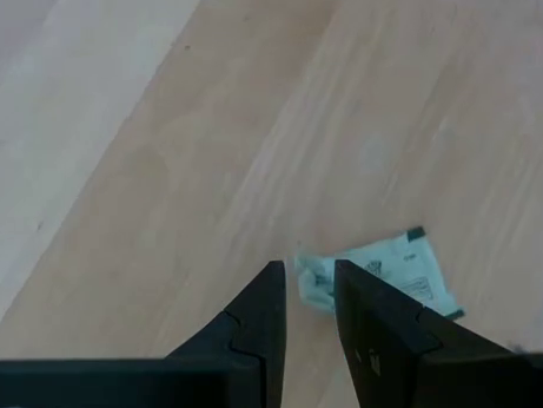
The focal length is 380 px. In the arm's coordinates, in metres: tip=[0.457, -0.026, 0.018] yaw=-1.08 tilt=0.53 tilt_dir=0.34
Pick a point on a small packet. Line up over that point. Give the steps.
Small packet: pixel (385, 267)
Where the gripper would land: (299, 272)
Gap right in the image ≈ 0.028 m
Gap up in the image ≈ 0.001 m
Image right, in the arm's axes = (cos(yaw), sin(yaw)) = (cos(-1.08), sin(-1.08)) = (0.471, -0.882)
Image up, in the arm's axes = (-sin(yaw), cos(yaw)) = (0.882, 0.471)
Move = gap right × image right + gap up × image up = 0.028 × (0.471, -0.882) + 0.001 × (0.882, 0.471) = (0.014, -0.024) m
Target = tip + move = (0.457, -0.026) + (0.014, -0.024) = (0.471, -0.050) m
Distance to move = √(0.014² + (-0.024)²) = 0.028 m
Lined up already (within 0.02 m)? 0.028 ≥ 0.02, so no
